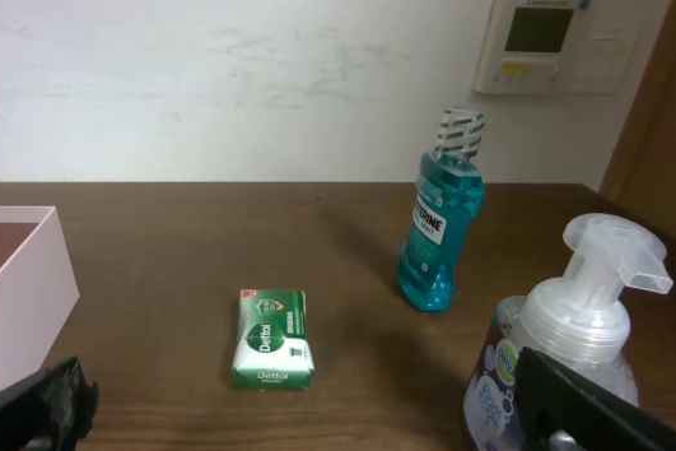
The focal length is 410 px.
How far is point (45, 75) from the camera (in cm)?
53.3
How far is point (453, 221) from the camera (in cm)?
34.0
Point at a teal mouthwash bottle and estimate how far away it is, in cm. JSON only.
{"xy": [450, 182], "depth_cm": 32.8}
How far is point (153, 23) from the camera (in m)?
0.515
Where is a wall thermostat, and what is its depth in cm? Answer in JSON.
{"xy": [537, 27], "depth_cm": 54.7}
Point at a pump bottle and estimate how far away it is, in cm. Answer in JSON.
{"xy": [569, 322], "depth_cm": 19.2}
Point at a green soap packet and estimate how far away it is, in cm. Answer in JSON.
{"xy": [271, 357], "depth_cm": 28.9}
